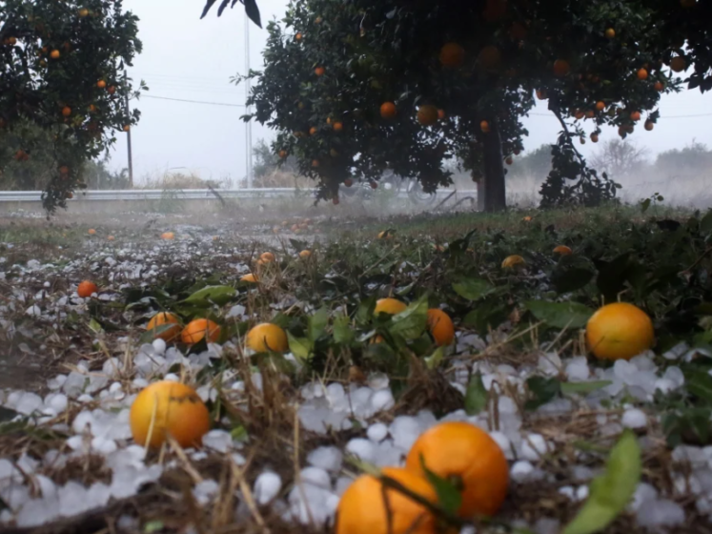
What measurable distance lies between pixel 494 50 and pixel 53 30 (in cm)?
567

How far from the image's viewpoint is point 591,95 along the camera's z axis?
7.11 m

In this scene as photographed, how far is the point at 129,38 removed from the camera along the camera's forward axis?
285 inches

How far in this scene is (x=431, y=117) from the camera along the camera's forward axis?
133 inches

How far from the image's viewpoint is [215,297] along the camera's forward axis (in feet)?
5.53

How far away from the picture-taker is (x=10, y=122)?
684 cm

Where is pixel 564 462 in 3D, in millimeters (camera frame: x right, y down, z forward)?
(252, 237, 802)

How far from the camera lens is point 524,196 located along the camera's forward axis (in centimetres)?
1255

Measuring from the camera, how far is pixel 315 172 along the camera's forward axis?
27.7 ft

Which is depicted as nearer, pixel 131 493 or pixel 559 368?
pixel 131 493

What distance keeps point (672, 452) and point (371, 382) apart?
466mm

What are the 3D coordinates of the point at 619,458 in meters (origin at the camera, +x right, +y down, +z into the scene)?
(0.25, 0.18, 0.63)

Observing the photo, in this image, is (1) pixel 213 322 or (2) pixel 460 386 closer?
(2) pixel 460 386

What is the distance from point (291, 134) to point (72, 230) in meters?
3.86

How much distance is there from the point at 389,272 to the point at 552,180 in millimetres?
6544

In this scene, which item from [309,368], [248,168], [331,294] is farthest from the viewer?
[248,168]

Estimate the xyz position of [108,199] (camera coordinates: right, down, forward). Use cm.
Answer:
(-432, -117, 1163)

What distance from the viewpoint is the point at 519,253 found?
7.47ft

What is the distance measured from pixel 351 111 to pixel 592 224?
1566 millimetres

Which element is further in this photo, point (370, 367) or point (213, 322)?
point (213, 322)

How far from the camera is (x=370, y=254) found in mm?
2500

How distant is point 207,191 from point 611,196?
620 centimetres

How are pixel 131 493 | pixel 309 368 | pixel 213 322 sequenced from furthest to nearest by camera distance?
pixel 213 322
pixel 309 368
pixel 131 493
